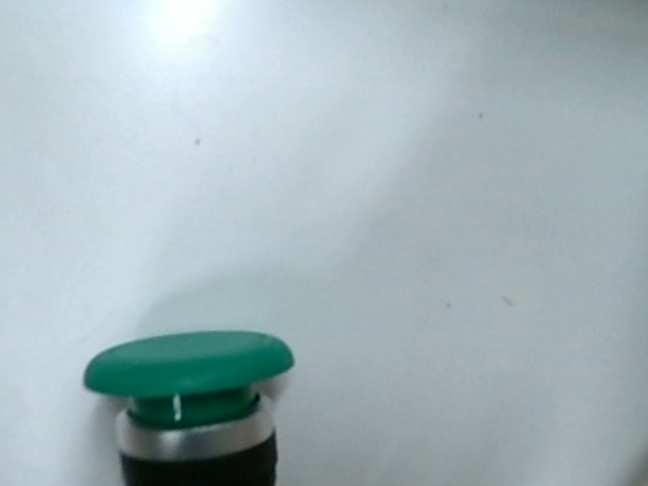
Point [434, 53] is how far from the camera? Answer: Maybe 18.7 cm.
Which is nearest the camera out of point [162, 267] and the button @ [189, 370]? Answer: The button @ [189, 370] is nearer.
Not the pixel distance, the real one: how far is point [162, 267] from the button @ [189, 370]? Answer: That's roughly 5.4 cm.
Quick one: depth of point [413, 327]? Answer: Approximately 19.1 cm.
Quick one: depth of point [203, 47]? Answer: Somewhere near 18.2 cm.
Give me the direct distance from point [434, 53] to point [292, 473]. Answer: Best guess: 11.0 cm.
